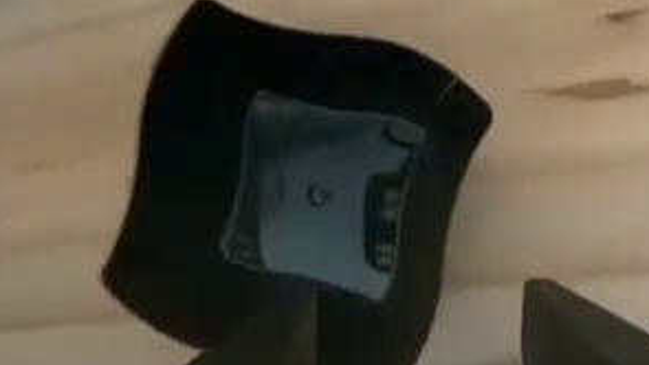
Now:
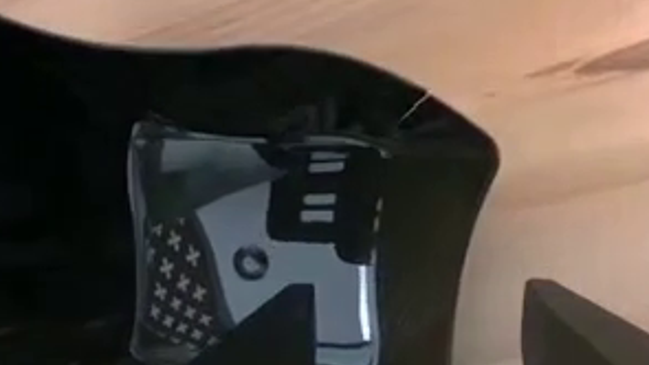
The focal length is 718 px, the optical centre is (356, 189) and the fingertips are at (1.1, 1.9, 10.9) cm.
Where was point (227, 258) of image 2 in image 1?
[303, 191]
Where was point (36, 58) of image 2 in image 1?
[221, 28]
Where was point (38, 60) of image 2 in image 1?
[222, 30]
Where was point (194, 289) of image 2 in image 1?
[273, 211]
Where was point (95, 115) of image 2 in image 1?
[244, 80]
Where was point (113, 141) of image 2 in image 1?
[243, 101]
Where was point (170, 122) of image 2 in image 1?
[287, 91]
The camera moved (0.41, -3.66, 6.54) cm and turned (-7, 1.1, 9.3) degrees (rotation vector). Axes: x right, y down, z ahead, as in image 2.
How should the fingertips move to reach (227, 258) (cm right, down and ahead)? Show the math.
In image 1: (303, 191)
Lens distortion: small
Corrected for the turn = (303, 191) rotated by (7, -1.1, -9.3) degrees = (283, 113)
Shift in y = 113 - 258 = -145 px
Pixels from centre = 113 - 189 = -76 px
Depth = (focal length · move down - pixels from centre · move ahead) / shift = (718 · (-3.66) - (-76) · 6.54) / (-145) = (-2627.88 - (-497.04)) / (-145) = -2130.84 / (-145) = 14.7 cm
Right of the camera = (x - centre x) · depth / focal length = (227 - 356) · 14.7 / 718 = -2.6 cm
Down from the camera = (y - centre y) · depth / focal length = (258 - 189) · 14.7 / 718 = 1.4 cm
From the fingertips = (right, down, depth) - fingertips = (-2.6, 1.4, 14.7) - (1.1, 1.9, 10.9) = (-3.7, -0.5, 3.8) cm
Is that point where the fingertips would close? no
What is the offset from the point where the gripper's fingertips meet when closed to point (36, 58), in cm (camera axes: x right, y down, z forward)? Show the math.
In image 1: (221, 28)
Lens distortion: small
Corrected for the turn = (221, 28) rotated by (7, -1.1, -9.3) degrees = (169, -41)
Shift in x = 169 - 36 = 133 px
Pixels from centre = 169 - 356 = -187 px
Depth = (focal length · move right - pixels from centre · move ahead) / shift = (718 · 0.41 - (-187) · 6.54) / 133 = (294.38 - (-1222.98)) / 133 = 1517.36 / 133 = 11.4 cm
Right of the camera = (x - centre x) · depth / focal length = (36 - 356) · 11.4 / 718 = -5.1 cm
Down from the camera = (y - centre y) · depth / focal length = (58 - 189) · 11.4 / 718 = -2.1 cm
From the fingertips = (right, down, depth) - fingertips = (-5.1, -2.1, 11.4) - (1.1, 1.9, 10.9) = (-6.2, -4.0, 0.5) cm
Is that point where the fingertips would close? no
